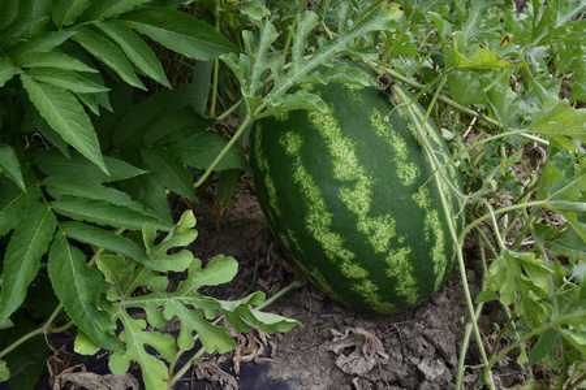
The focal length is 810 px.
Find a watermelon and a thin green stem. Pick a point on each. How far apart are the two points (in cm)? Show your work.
Watermelon: at (357, 195), depth: about 102.4 cm
Thin green stem: at (215, 73), depth: about 110.7 cm
Difference in the image plane: about 25.1 cm
Depth difference = 110.7 - 102.4 = 8.3 cm
Distance = sqrt(difference in the image plane^2 + depth difference^2) = sqrt(25.1^2 + 8.3^2) = 26.4 cm
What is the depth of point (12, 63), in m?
0.832
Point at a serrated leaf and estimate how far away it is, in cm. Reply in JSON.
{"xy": [104, 213], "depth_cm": 88.0}
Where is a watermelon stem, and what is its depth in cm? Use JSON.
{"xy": [223, 152], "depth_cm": 101.1}
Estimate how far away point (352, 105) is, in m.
1.051
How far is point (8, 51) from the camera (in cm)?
84.8
